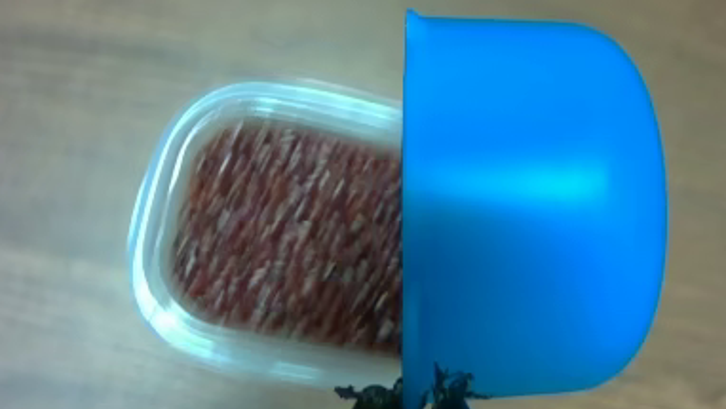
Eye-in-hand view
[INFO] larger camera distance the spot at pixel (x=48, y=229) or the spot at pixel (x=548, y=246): spot at pixel (x=48, y=229)
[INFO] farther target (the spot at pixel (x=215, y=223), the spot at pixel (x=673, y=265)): spot at pixel (x=673, y=265)
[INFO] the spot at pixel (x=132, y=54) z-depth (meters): 0.33
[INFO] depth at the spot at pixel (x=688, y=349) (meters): 0.35
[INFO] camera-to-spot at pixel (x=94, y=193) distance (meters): 0.32
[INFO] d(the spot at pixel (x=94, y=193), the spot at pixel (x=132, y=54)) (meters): 0.07
